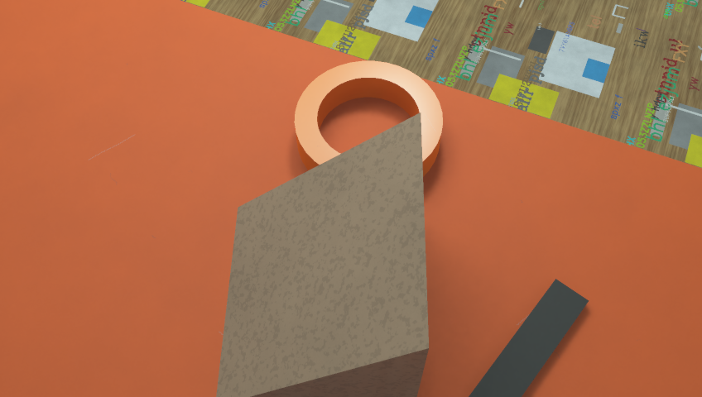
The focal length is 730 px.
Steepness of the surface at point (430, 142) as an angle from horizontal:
1 degree
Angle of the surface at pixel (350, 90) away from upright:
0 degrees
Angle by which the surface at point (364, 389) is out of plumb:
0 degrees
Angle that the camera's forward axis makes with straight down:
31 degrees
